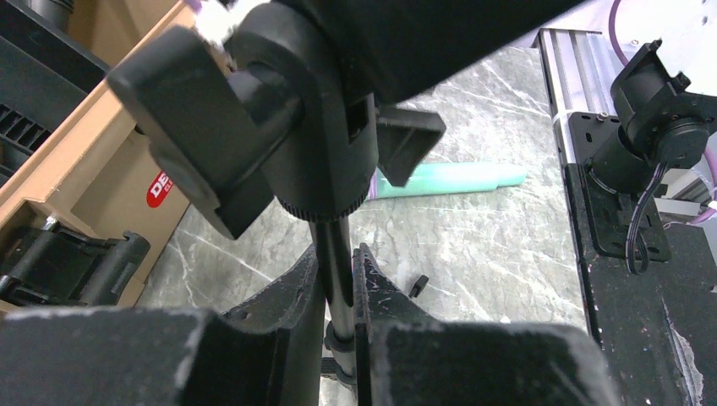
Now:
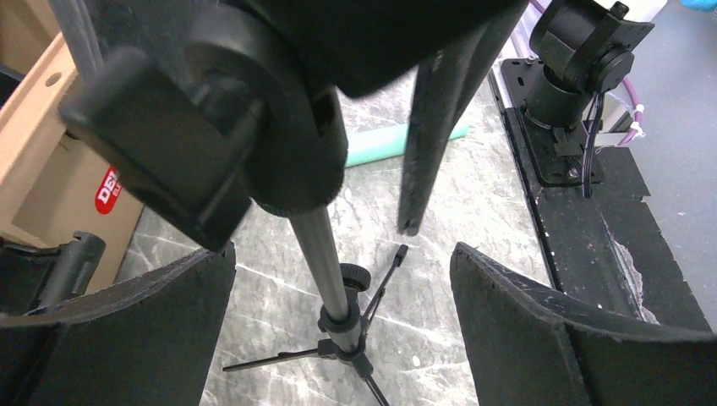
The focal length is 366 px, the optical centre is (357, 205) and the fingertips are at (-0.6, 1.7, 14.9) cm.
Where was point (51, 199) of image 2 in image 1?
[109, 189]
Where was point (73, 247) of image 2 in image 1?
[121, 246]
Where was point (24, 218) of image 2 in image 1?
[81, 207]
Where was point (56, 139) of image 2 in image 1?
[125, 134]
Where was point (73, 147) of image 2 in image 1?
[137, 142]
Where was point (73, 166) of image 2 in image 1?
[134, 159]
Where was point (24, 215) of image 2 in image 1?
[82, 204]
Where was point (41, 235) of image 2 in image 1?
[93, 224]
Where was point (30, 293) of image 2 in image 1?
[74, 281]
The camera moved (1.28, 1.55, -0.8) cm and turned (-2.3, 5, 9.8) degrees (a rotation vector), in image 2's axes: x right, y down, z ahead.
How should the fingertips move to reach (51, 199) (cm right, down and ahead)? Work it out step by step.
In image 1: (109, 189)
Lens distortion: small
Without the rotation = (109, 189) rotated by (2.3, -5, -9.8) degrees = (59, 221)
Shift in y = 221 - 199 = 22 px
Pixels from centre = 221 - 205 = 16 px
Depth = (focal length × move down - pixels from centre × move ahead) / shift = (366 × 1.55 - 16 × (-0.8)) / 22 = (567.3 - (-12.8)) / 22 = 580.1 / 22 = 26.4 cm
Right of the camera ≈ -22.4 cm
Down from the camera ≈ -0.5 cm
Offset = (right, down, depth) - fingertips = (-22.4, -0.5, 26.4) - (-0.6, 1.7, 14.9) = (-21.8, -2.2, 11.5) cm
Between the fingers? no
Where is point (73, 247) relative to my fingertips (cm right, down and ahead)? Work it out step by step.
In image 1: (121, 246)
Lens distortion: small
Without the rotation = (121, 246) rotated by (2.3, -5, -9.8) degrees = (85, 278)
Shift in y = 278 - 247 = 31 px
Pixels from centre = 278 - 205 = 73 px
Depth = (focal length × move down - pixels from centre × move ahead) / shift = (366 × 1.55 - 73 × (-0.8)) / 31 = (567.3 - (-58.4)) / 31 = 625.7 / 31 = 20.2 cm
Right of the camera ≈ -15.9 cm
Down from the camera ≈ 2.4 cm
Offset = (right, down, depth) - fingertips = (-15.9, 2.4, 20.2) - (-0.6, 1.7, 14.9) = (-15.3, 0.7, 5.3) cm
Between the fingers? no
